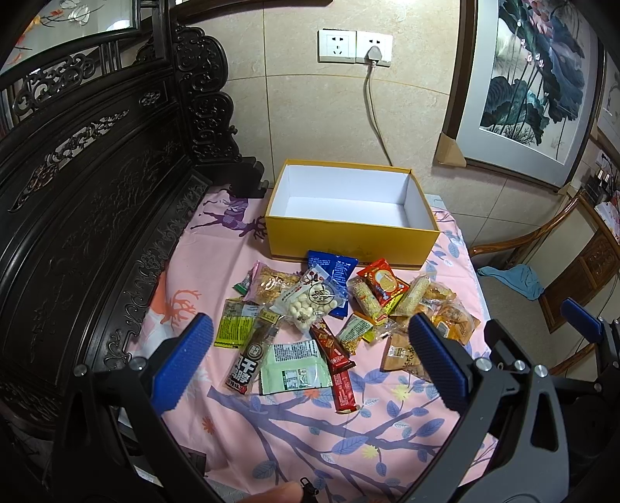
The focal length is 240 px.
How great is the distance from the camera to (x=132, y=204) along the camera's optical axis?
0.359 meters

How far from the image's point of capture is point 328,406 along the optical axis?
0.303m

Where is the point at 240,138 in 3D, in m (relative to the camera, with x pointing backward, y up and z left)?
(-0.604, 0.302, 0.193)

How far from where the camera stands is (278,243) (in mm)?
460

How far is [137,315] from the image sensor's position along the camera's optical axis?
324 millimetres

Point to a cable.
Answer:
[374,112]

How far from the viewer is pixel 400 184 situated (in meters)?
0.574

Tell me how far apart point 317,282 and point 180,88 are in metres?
0.538

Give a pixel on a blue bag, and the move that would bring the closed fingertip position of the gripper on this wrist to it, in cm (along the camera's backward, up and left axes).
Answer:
(333,271), offset (-28.8, -1.0, -4.4)

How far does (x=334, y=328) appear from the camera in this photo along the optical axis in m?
0.396

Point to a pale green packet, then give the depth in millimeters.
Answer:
[295,368], 334 millimeters

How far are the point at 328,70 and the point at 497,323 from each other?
584mm

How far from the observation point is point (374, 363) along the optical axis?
0.350m

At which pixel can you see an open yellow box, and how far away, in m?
[351,242], 0.432 m

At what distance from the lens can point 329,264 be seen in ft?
1.403

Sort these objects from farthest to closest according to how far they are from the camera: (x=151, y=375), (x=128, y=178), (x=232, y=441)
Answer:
(x=128, y=178) → (x=232, y=441) → (x=151, y=375)

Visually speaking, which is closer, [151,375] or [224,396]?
[151,375]

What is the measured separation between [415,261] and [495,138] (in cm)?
46.6

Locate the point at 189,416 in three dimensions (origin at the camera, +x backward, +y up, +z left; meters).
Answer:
(-0.274, -0.275, 0.194)

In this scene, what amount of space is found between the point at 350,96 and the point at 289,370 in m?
0.600

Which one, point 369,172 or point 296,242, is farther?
point 369,172
